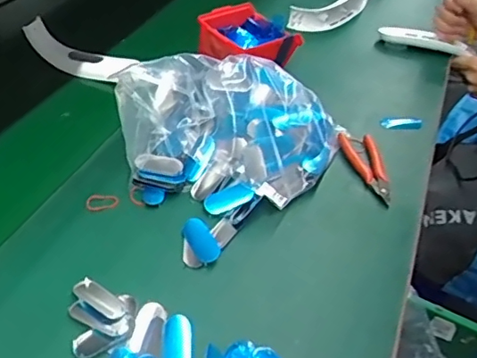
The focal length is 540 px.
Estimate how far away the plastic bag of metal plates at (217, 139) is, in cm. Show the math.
Endpoints: (118, 115), (336, 140)
Actual span ≈ 26.5 cm
Span in the image = √((336 - 118)² + (140 - 115)²) = 219 px
Distance = focal length · actual span / span in the image = 540 · 26.5 / 219 = 65.3 cm
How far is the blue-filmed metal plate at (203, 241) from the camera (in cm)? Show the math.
Endpoints: (187, 220), (215, 262)
Actual span ≈ 5.3 cm
Span in the image = √((215 - 187)² + (262 - 220)²) = 50 px
Distance = focal length · actual span / span in the image = 540 · 5.3 / 50 = 57.2 cm
